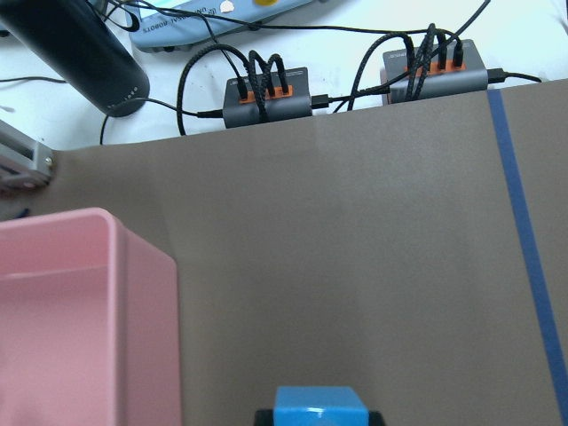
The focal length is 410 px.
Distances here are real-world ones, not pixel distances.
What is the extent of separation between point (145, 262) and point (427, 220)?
0.647 ft

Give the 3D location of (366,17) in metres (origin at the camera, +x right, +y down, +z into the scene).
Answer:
(0.096, -0.229, 0.483)

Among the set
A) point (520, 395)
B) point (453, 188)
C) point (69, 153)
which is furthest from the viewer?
point (69, 153)

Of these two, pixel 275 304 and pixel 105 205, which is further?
pixel 105 205

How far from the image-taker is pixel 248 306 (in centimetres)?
30.3

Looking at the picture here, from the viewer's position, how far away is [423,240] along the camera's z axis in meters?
0.295

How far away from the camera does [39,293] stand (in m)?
0.333

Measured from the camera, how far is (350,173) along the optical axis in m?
0.318

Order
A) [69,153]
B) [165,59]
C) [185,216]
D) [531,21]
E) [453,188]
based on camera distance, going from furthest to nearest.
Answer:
[165,59], [531,21], [69,153], [185,216], [453,188]

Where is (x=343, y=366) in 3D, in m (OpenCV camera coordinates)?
(0.040, 0.106, 0.281)

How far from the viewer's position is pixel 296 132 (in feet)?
1.101

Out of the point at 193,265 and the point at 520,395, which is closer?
the point at 520,395

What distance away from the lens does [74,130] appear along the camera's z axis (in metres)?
0.509

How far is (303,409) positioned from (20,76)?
60.3cm

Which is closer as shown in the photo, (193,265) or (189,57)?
(193,265)

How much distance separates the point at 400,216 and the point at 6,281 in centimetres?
32.4

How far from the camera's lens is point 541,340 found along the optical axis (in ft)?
0.871

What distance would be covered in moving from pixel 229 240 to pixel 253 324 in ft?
0.219

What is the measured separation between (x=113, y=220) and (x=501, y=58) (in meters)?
0.426

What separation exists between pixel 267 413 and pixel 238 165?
8.89 inches

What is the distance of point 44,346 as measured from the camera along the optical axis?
0.320 m

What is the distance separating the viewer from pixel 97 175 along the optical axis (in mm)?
354

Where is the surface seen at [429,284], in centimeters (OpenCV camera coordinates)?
(10.0, 5.1, 28.6)
